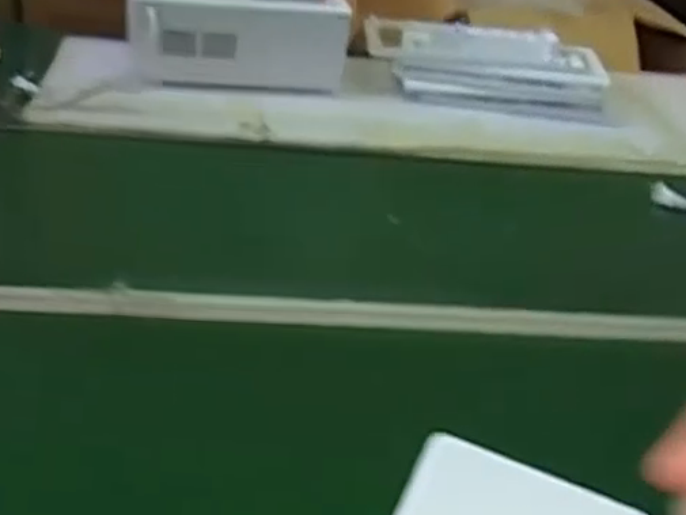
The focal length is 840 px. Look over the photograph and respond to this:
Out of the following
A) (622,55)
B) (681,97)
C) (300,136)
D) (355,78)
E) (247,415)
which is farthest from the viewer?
(622,55)

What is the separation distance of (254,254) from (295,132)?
24.2 cm

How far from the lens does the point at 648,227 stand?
1.305m

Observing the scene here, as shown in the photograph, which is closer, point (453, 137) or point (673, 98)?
point (453, 137)

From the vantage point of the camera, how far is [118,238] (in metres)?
1.321

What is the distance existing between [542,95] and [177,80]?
624 mm

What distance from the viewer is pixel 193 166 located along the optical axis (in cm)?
135.8

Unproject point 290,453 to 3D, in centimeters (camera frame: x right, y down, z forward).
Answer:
(-5.3, 19.3, 81.7)

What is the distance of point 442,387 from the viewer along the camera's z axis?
0.821 m

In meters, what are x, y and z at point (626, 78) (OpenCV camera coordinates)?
(0.529, -0.335, 1.679)

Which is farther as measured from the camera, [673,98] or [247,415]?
[673,98]

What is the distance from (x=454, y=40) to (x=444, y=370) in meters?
0.919

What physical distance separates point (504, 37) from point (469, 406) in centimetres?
95.4

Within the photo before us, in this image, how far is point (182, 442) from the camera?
79.8 cm

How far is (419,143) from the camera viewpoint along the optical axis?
4.576 feet

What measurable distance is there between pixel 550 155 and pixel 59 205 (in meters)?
0.787

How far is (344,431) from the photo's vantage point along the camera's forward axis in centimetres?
82.5

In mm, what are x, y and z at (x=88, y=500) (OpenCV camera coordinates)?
(-235, 225, 746)

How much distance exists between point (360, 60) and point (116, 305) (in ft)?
2.522

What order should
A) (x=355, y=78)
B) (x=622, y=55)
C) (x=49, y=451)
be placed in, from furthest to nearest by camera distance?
1. (x=622, y=55)
2. (x=355, y=78)
3. (x=49, y=451)

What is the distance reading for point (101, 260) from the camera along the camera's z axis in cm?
130.8

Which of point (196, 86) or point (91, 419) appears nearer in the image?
point (91, 419)

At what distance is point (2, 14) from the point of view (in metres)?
2.128
